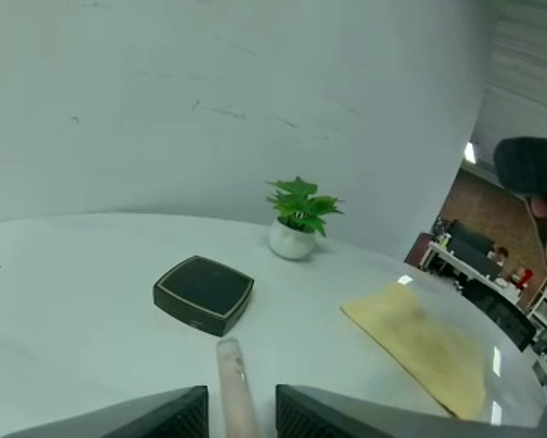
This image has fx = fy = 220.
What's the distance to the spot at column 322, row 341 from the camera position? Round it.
17 cm or so.

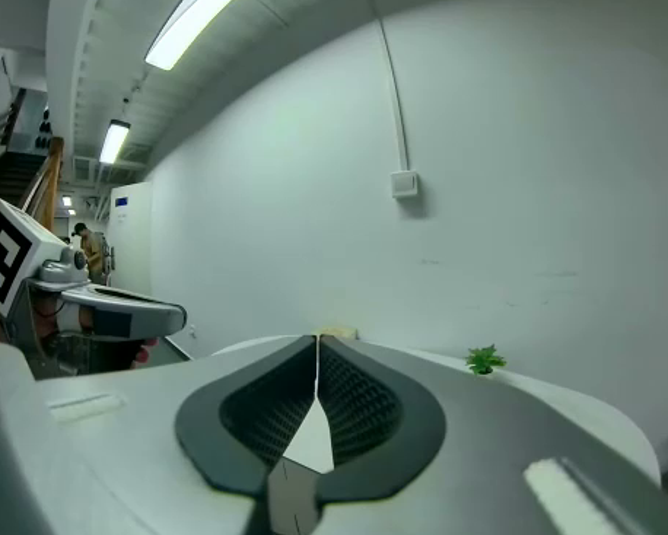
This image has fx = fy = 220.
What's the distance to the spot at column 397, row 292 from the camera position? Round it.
79 cm or so.

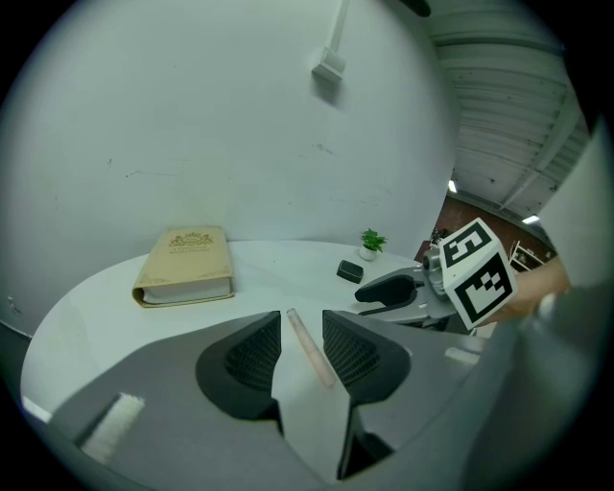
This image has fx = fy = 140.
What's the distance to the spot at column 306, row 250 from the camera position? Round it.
46 cm or so.

